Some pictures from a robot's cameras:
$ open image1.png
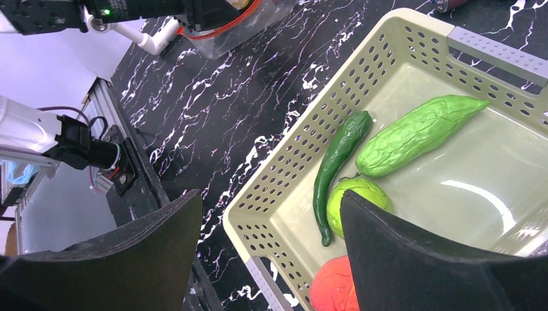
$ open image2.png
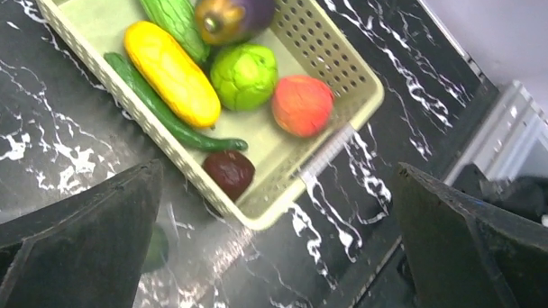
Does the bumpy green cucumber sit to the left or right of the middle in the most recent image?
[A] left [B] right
A
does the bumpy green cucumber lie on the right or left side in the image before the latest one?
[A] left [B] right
B
